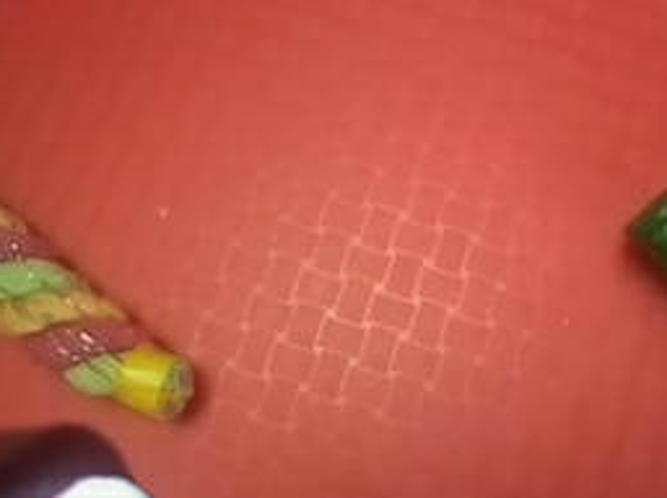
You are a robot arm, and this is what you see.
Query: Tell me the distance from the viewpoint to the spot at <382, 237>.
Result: The spot at <382, 237> lies at roughly 19.1 centimeters from the camera.
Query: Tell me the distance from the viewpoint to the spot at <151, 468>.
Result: The spot at <151, 468> lies at roughly 18.8 centimeters from the camera.
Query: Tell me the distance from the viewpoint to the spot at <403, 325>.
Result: The spot at <403, 325> lies at roughly 18.7 centimeters from the camera.
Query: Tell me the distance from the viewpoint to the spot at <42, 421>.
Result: The spot at <42, 421> lies at roughly 19.3 centimeters from the camera.
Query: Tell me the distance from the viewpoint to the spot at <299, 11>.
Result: The spot at <299, 11> lies at roughly 20.4 centimeters from the camera.
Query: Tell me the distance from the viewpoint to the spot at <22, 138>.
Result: The spot at <22, 138> lies at roughly 20.6 centimeters from the camera.
